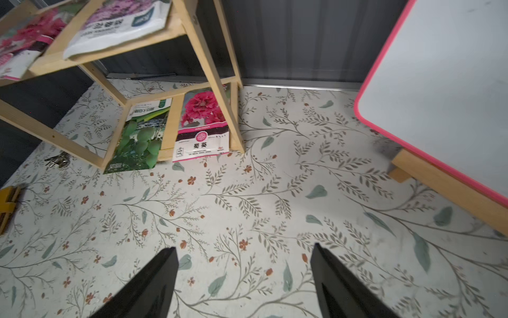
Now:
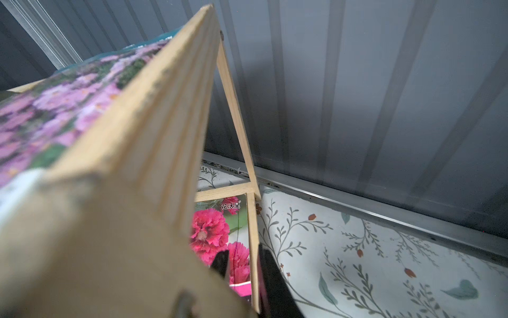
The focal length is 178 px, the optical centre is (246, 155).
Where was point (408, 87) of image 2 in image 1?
out of view
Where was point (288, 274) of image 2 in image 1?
[247, 121]
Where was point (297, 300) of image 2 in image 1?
[251, 130]
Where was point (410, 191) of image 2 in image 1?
[314, 67]
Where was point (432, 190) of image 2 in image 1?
[323, 63]
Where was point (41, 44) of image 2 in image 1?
out of view
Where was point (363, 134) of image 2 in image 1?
[282, 31]
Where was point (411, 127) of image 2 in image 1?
[304, 20]
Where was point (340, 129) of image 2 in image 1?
[269, 30]
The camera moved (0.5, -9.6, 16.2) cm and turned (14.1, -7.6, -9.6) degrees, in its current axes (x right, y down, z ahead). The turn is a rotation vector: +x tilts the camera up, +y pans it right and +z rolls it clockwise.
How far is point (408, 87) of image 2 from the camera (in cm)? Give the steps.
In image 1: out of view, so can't triangulate
Estimated depth ≈ 17.2 cm
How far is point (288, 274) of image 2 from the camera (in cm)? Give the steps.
In image 1: (247, 121)
Lens distortion: small, but non-square pixels can throw off triangulation
Estimated depth ≈ 20.3 cm
